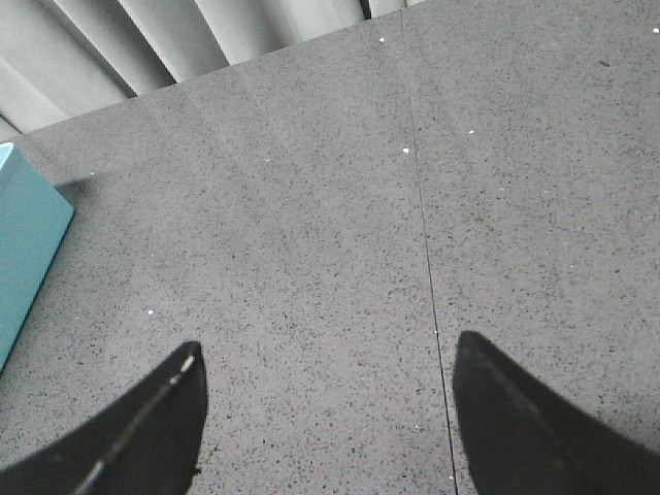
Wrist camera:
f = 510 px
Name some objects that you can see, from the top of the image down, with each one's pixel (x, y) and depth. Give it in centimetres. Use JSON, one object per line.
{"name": "white curtain", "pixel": [60, 60], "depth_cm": 67.4}
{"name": "teal box", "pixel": [34, 218], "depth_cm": 53.7}

